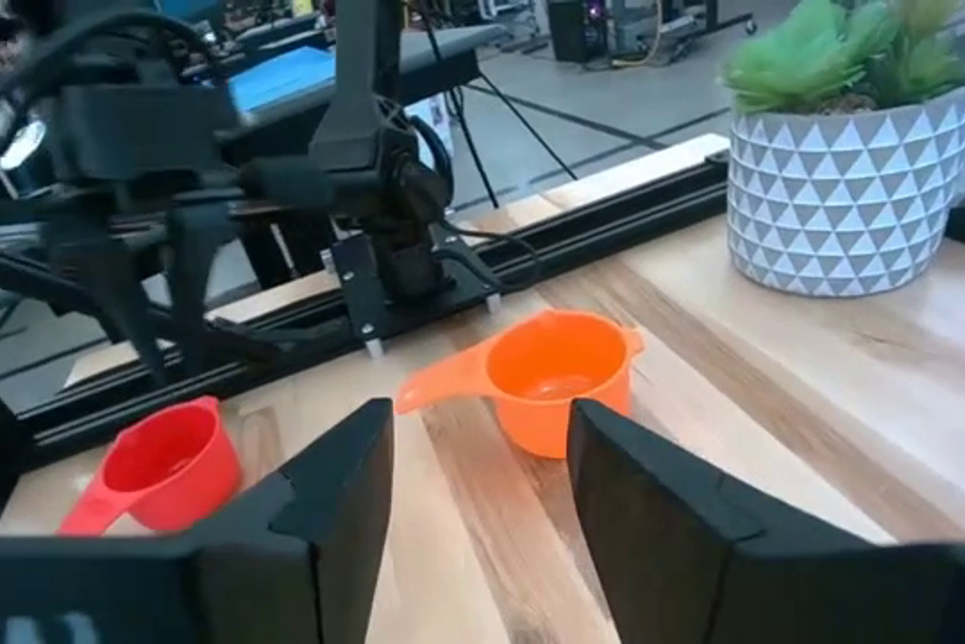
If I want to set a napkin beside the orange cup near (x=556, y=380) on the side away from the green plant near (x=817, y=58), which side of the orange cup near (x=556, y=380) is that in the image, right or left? left
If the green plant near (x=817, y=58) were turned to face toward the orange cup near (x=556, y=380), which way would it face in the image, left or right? left
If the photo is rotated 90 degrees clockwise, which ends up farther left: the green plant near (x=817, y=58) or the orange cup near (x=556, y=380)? the orange cup
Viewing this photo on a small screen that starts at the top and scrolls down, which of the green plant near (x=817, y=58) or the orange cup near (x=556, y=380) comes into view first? the green plant
